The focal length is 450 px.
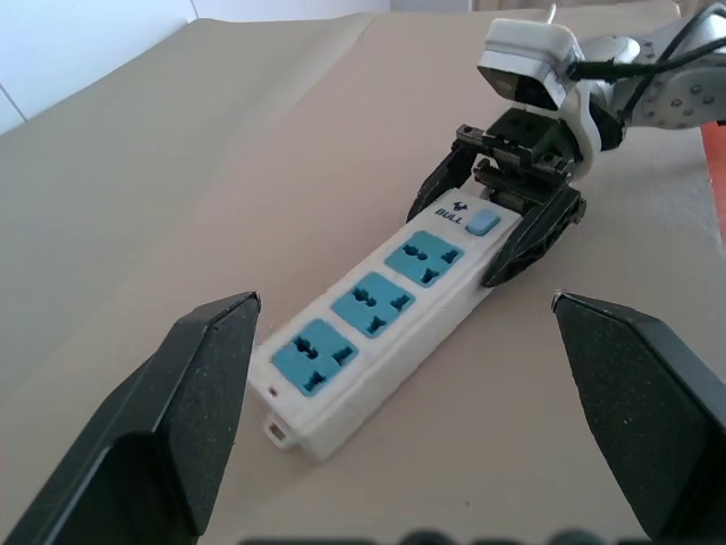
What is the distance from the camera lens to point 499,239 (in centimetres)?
25.8

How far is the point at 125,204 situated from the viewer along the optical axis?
0.420 metres

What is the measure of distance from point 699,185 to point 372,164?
0.250 metres

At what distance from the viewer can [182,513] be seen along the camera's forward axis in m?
0.067

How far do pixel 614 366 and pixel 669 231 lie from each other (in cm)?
27.2

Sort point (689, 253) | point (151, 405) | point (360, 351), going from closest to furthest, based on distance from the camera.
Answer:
point (151, 405) < point (360, 351) < point (689, 253)

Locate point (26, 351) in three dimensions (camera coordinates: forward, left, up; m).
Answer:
(0.306, 0.233, -0.053)

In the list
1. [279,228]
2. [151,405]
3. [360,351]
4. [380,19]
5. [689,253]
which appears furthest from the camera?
[380,19]

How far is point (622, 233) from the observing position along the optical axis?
0.301m

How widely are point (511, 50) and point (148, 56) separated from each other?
0.723 m

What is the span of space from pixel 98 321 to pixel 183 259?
7.3cm

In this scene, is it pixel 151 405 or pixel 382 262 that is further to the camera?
pixel 382 262

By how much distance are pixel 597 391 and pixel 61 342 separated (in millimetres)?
336

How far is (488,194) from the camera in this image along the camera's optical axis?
11.40 inches

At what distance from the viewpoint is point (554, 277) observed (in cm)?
28.2

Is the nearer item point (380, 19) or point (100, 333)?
point (100, 333)

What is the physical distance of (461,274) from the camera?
0.811ft

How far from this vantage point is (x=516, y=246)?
24.5 cm

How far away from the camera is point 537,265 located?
0.292 metres

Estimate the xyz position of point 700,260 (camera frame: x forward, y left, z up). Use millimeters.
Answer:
(274, -207, 9)

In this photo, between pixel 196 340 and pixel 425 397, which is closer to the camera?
pixel 196 340

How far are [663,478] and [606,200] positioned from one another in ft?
0.992

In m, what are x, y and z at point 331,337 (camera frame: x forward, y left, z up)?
(0.230, 0.017, -0.032)
